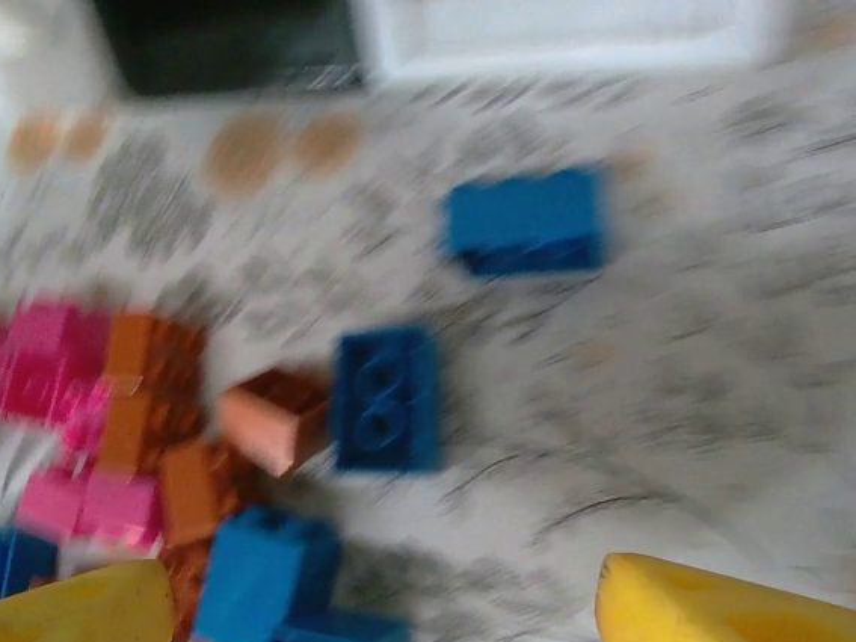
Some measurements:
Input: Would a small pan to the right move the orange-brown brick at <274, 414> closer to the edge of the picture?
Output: yes
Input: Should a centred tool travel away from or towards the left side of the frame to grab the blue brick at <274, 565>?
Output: towards
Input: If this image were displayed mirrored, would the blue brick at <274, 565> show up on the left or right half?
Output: right
